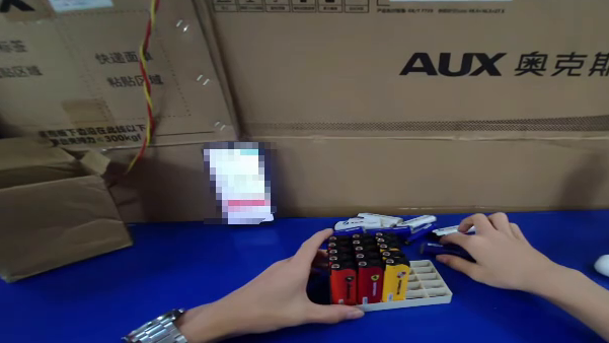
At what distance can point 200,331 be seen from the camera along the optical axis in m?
0.240

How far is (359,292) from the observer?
0.275m

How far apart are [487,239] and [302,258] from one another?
19.7cm

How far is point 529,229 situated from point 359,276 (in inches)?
12.71

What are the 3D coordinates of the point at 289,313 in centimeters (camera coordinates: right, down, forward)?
(-1.3, 16.0, 25.7)

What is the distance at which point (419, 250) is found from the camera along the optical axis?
14.64 inches

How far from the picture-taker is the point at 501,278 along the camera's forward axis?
265 mm

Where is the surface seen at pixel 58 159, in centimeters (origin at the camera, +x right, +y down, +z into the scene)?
(-31.5, -1.5, 49.5)

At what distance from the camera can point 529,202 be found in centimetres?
46.1

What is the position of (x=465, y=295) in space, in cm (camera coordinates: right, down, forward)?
(15.9, 16.3, 27.0)

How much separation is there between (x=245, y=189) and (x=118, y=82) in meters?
0.231

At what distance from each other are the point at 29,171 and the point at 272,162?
294 millimetres

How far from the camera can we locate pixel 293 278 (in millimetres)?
279

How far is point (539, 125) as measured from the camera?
41.0cm

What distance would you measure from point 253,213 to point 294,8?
1.174 ft

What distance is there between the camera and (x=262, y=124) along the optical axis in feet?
1.611

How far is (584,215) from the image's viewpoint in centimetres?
43.7

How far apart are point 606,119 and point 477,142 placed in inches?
7.31
